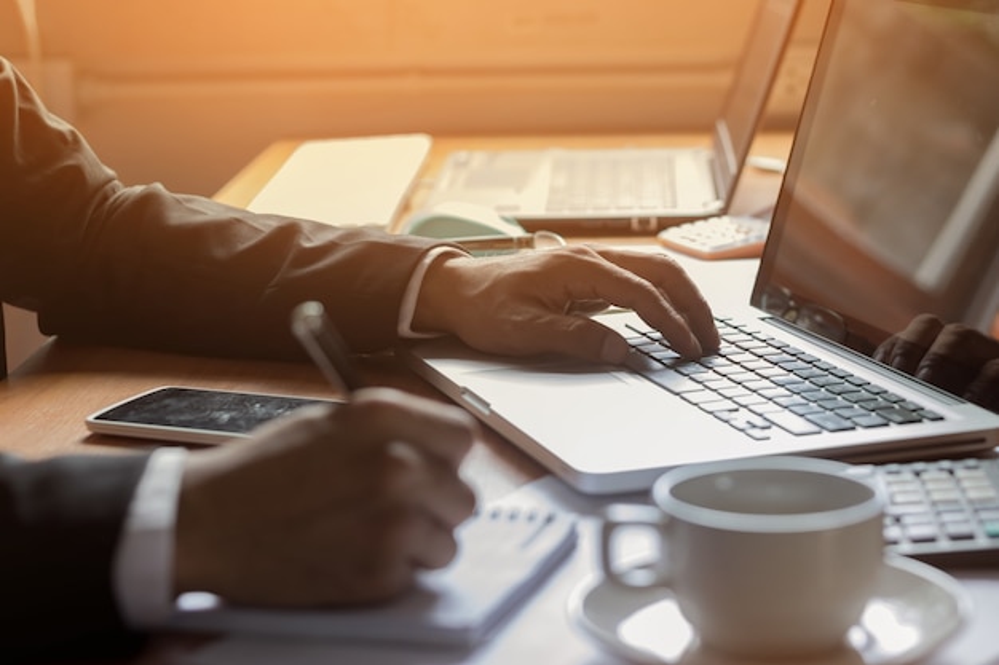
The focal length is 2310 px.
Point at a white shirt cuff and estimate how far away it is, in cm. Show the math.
Position in the image: (150, 543)
Opposite edges: (138, 627), (165, 448)
Size in the image = √((165 − 138)² + (627 − 448)²) = 181 px
True size ≈ 7.6 cm
Depth = focal length × true size / size in the image = 2310 × 7.6 / 181 = 97.0 cm
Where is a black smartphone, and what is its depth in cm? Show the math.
Position in the image: (195, 415)
Opposite edges: (86, 421), (335, 402)
Size in the image = √((335 − 86)² + (421 − 402)²) = 250 px
True size ≈ 13.4 cm
Depth = focal length × true size / size in the image = 2310 × 13.4 / 250 = 123.8 cm
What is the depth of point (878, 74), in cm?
143.8
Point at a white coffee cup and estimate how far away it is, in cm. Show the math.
Position in the image: (757, 552)
Opposite edges: (600, 539), (881, 562)
Size in the image = √((881 − 600)² + (562 − 539)²) = 282 px
True size ≈ 11.4 cm
Depth = focal length × true size / size in the image = 2310 × 11.4 / 282 = 93.4 cm
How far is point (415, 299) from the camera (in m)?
1.42
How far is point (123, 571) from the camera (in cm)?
97.4
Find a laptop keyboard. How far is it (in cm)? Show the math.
Position in the image: (773, 386)
Opposite edges: (635, 354), (942, 418)
Size in the image = √((942 − 635)² + (418 − 354)²) = 314 px
True size ≈ 17.2 cm
Depth = focal length × true size / size in the image = 2310 × 17.2 / 314 = 126.5 cm
